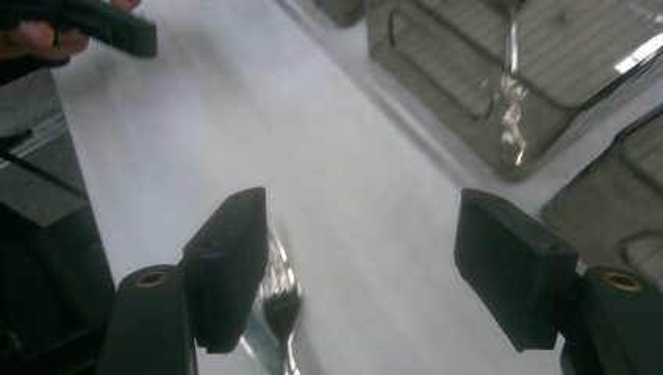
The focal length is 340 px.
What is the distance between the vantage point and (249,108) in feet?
0.866

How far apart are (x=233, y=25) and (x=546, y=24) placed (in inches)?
10.08

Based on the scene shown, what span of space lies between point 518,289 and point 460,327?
0.124 m

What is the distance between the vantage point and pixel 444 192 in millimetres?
214

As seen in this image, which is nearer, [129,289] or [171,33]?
[129,289]

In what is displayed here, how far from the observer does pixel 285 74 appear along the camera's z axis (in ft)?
0.897

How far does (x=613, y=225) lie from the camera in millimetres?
151

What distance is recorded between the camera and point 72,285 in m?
0.284

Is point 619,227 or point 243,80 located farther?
point 243,80

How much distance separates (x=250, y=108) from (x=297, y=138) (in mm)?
49

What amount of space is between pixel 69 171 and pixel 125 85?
1061mm

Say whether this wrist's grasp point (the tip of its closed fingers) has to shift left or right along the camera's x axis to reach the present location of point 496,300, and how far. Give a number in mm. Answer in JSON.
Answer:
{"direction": "right", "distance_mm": 31}

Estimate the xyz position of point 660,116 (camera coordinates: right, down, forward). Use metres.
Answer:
(0.131, -0.028, 0.134)

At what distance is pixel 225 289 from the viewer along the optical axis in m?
0.069

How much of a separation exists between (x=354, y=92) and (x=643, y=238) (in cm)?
18.6

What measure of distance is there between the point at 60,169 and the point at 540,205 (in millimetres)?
1374

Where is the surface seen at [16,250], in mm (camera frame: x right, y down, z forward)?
(-300, 60, 322)

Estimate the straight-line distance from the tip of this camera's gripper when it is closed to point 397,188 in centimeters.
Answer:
11.3

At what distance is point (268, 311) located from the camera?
19.7 centimetres

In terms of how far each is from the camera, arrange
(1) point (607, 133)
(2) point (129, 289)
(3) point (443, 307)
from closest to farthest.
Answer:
(2) point (129, 289), (3) point (443, 307), (1) point (607, 133)

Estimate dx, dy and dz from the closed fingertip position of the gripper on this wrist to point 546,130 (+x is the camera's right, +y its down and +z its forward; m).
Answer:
(0.091, -0.033, 0.044)

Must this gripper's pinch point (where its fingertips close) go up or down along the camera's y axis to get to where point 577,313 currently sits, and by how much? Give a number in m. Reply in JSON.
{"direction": "down", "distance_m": 0.017}

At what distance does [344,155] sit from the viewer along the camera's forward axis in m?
0.235

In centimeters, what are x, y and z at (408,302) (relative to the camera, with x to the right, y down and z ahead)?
(4.4, 6.5, 19.1)

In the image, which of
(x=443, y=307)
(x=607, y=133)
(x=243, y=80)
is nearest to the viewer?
(x=443, y=307)

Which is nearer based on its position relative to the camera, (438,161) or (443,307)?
(443,307)

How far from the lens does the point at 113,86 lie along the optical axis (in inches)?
11.65
